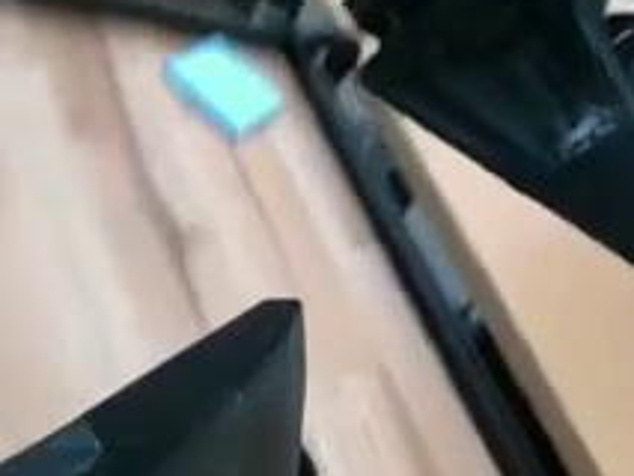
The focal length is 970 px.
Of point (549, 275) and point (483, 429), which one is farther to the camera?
point (549, 275)

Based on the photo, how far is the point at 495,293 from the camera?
74.7 cm

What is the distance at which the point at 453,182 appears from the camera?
2.659 ft

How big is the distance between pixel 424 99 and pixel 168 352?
372 mm

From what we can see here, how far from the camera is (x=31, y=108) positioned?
0.610m

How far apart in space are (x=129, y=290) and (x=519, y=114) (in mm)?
395

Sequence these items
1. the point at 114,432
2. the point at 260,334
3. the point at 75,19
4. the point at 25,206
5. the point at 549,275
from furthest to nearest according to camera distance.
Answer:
the point at 549,275, the point at 75,19, the point at 25,206, the point at 260,334, the point at 114,432

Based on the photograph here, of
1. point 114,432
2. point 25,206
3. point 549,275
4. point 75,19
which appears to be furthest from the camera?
point 549,275

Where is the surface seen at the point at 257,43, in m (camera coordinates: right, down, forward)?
(-0.047, -0.161, 0.792)

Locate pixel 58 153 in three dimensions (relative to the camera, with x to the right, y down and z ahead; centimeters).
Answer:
(-15.4, -5.2, 59.9)

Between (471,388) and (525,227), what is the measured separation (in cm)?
22.3

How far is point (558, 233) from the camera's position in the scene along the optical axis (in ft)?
2.844

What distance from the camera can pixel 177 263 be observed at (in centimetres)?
59.6

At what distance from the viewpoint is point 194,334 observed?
568 mm

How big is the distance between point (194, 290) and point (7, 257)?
10.9 cm

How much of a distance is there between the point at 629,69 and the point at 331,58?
62.3cm

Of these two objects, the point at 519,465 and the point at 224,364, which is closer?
the point at 224,364

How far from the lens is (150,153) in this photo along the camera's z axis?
0.644 metres

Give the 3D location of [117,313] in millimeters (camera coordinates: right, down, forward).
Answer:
(-107, 40, 547)

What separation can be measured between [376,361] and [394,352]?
0.81 inches

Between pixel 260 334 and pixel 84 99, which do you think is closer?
pixel 260 334

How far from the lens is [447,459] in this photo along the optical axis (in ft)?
2.017

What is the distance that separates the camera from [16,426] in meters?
0.474
